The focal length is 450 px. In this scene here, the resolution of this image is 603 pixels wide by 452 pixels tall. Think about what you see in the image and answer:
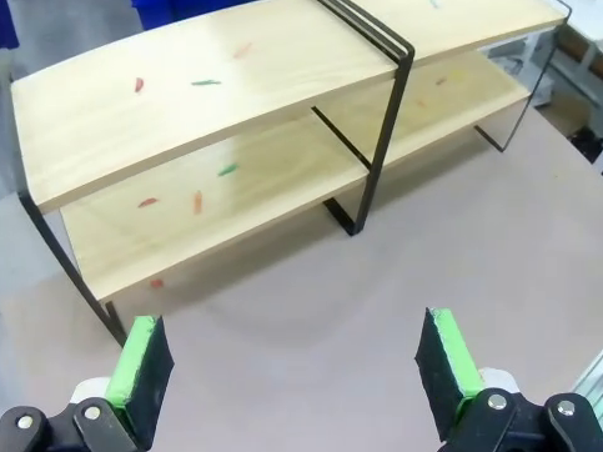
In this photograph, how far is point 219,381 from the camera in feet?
1.981

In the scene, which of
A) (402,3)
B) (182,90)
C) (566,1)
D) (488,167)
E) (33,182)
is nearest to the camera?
(33,182)

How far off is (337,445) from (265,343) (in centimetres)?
17.9

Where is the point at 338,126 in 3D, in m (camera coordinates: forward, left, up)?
(0.669, -0.057, 0.149)

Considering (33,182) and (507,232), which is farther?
(507,232)

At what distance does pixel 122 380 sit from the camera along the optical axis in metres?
0.105

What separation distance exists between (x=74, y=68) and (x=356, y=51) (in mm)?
319

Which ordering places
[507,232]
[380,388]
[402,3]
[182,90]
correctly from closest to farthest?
[182,90], [402,3], [380,388], [507,232]

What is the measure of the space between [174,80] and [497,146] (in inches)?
28.51

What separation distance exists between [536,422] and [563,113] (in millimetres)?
2595

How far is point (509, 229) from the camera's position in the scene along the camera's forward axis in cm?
78.5

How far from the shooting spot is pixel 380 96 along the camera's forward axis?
71.5 cm

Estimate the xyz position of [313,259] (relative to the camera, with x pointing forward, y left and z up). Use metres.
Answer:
(0.724, -0.020, -0.053)

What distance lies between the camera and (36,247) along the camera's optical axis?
5.125 ft

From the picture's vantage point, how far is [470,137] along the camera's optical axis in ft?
2.983

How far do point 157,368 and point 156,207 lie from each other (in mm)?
464

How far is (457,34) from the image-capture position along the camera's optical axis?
20.82 inches

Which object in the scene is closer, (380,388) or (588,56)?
(380,388)

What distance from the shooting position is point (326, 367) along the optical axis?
2.058ft

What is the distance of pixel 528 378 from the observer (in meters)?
0.631

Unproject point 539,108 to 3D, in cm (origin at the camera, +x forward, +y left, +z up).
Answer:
(217.7, -130.6, 62.7)

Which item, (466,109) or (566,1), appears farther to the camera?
(566,1)

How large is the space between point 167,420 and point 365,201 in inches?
16.68
